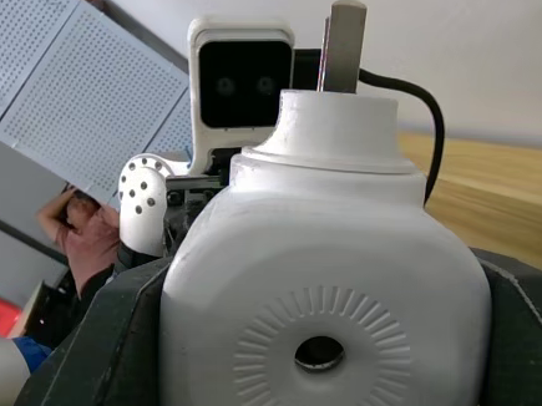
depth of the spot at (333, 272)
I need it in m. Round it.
That's 0.08 m.
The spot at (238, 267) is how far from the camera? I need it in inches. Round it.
I'd say 3 in.
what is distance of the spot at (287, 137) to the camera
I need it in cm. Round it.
About 9 cm.
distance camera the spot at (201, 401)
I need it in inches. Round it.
It's 3 in away.
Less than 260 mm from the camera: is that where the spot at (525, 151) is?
no
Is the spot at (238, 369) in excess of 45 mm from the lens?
yes
